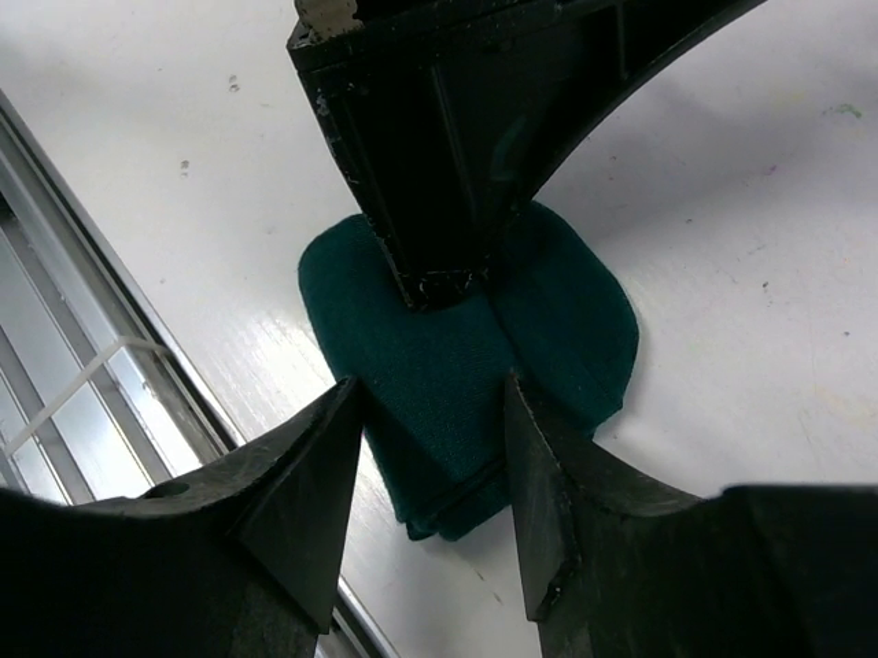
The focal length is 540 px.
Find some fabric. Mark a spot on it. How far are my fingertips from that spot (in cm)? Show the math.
Where the fingertips would meet: pixel (430, 393), depth ~ 14.9 cm
Fabric: pixel (550, 318), depth ~ 15.9 cm
Forward = object depth - fingertip depth = 15.9 - 14.9 = 1.0 cm
Right of the fingertips ~ 3.5 cm
Down from the fingertips ~ -2.1 cm
Distance = sqrt(forward**2 + right**2 + down**2) = sqrt(1.0**2 + 3.5**2 + (-2.1)**2) = 4.2 cm
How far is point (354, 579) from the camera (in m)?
0.165
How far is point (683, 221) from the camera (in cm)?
16.9
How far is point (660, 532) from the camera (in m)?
0.043
